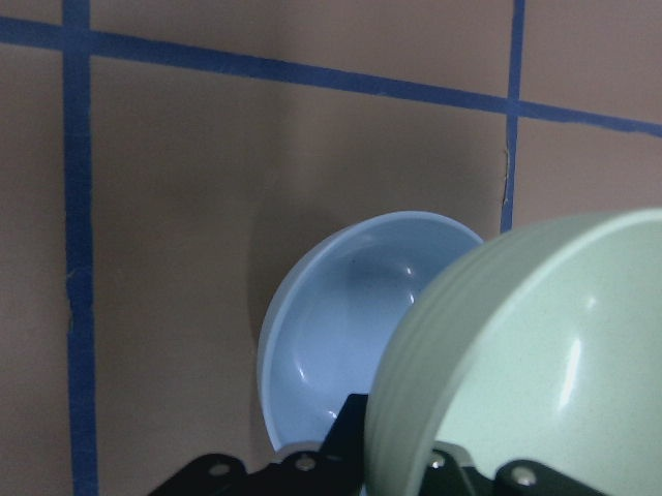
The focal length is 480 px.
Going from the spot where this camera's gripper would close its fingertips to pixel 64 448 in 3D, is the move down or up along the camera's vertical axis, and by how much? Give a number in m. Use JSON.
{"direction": "down", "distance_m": 0.028}

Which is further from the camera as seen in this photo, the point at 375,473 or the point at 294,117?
the point at 294,117

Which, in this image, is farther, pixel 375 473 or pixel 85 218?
pixel 85 218

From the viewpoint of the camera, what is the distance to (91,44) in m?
0.19

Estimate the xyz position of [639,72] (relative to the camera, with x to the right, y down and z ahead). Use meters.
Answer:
(0.225, -0.131, 0.351)

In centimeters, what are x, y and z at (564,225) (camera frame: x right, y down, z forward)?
(5.5, -0.6, 11.5)

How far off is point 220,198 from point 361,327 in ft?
0.32

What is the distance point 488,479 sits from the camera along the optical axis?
108 mm

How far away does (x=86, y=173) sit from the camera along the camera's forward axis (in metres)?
0.20

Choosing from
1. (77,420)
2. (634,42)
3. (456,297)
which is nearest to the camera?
(456,297)

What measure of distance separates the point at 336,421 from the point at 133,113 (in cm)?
15.2

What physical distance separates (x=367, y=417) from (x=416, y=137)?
18.4 centimetres

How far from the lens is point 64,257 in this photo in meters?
0.20

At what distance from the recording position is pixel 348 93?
247 mm

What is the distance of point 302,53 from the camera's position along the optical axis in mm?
234

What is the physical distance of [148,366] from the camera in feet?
0.71

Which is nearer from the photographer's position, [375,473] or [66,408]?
[375,473]

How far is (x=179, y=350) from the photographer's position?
222 millimetres

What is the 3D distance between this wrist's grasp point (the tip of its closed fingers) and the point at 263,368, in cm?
4.7

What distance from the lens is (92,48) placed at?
19.4cm

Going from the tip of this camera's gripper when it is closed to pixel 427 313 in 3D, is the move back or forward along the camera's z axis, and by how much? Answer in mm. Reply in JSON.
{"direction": "back", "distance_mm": 45}

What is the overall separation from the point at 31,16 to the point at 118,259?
0.329ft

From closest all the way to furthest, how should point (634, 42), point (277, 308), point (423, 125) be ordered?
point (277, 308)
point (423, 125)
point (634, 42)

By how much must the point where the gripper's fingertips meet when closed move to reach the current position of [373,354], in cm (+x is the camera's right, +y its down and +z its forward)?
(0.9, -0.1, 9.6)

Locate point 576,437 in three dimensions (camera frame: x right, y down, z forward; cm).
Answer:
(8.0, 6.2, 15.7)

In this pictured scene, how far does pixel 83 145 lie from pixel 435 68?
0.19m

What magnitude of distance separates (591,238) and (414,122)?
0.18 metres
